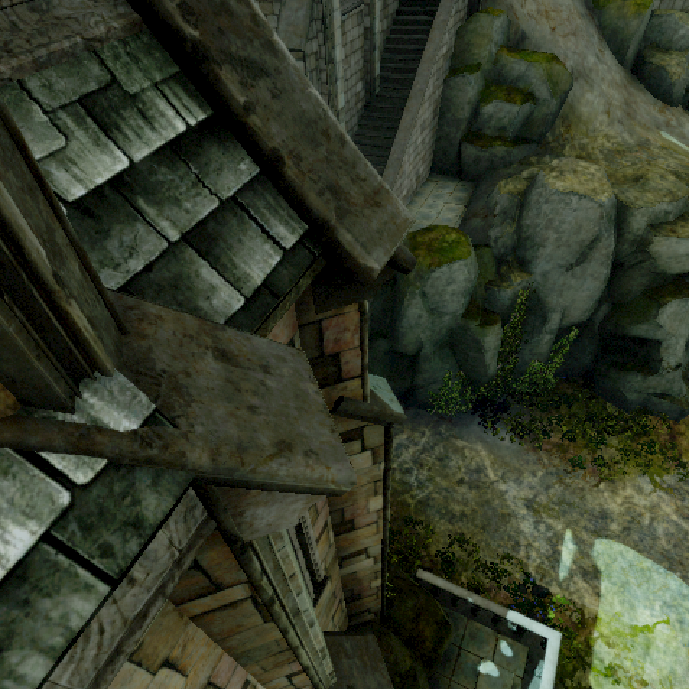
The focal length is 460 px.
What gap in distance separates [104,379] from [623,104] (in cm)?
2387

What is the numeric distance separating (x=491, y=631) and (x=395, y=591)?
8.91 ft

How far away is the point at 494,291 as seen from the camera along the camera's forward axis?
16562mm

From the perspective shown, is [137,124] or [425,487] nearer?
[137,124]

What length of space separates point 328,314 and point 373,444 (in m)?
2.31

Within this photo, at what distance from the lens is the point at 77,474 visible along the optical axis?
1.37 metres

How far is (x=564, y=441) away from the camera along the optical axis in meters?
17.9

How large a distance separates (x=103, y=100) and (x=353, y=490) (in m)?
5.29

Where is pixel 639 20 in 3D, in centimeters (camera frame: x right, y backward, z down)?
(1165, -2000, -1277)

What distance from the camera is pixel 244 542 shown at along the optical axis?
225 centimetres

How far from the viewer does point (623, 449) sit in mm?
17148

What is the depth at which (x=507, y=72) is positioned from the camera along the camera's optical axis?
61.3 feet

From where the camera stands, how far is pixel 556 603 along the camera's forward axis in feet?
44.8

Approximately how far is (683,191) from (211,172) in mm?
17912

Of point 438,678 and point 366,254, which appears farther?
point 438,678

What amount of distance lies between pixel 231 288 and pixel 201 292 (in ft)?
0.66

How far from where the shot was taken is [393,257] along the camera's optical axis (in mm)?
3774

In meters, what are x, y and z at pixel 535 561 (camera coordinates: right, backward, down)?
(6.05, -14.64, 6.95)

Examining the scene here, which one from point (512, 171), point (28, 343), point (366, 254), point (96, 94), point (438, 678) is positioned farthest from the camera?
point (512, 171)

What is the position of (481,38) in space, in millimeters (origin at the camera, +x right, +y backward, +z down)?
(5025, -18286, -11276)

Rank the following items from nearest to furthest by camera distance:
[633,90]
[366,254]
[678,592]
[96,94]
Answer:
[96,94] < [366,254] < [678,592] < [633,90]

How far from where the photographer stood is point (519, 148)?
740 inches

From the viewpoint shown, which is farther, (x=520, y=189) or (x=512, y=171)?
(x=512, y=171)
